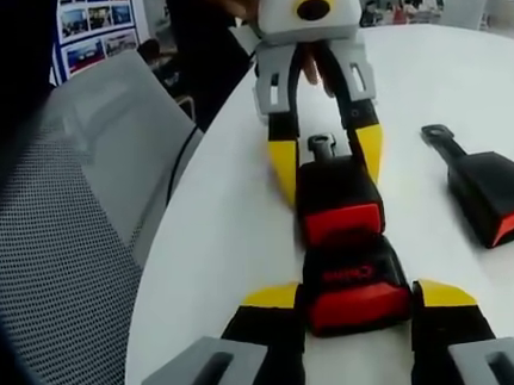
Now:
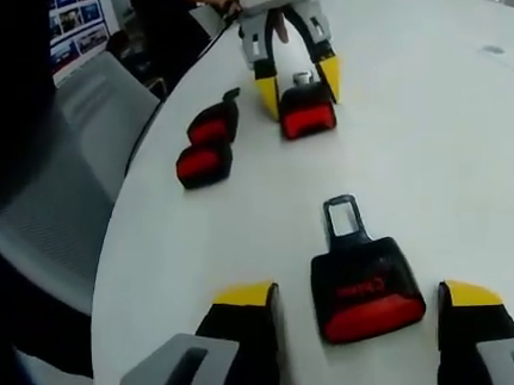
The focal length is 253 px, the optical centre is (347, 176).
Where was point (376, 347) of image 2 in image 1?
moved
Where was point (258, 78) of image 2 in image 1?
moved
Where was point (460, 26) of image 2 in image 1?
out of view
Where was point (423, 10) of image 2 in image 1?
[500, 58]
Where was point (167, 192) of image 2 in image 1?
hidden
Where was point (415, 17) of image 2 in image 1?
[499, 66]
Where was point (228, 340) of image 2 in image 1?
on the gripper
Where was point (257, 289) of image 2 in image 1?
on the gripper
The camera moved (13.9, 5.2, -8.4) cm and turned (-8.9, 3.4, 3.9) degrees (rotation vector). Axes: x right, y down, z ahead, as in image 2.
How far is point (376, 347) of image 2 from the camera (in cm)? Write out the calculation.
Same point in image 1: it moved, so can't triangulate
Estimated depth ~ 10.6 cm
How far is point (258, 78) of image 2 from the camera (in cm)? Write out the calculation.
Same point in image 1: it moved, so can't triangulate
Estimated depth ~ 24.1 cm
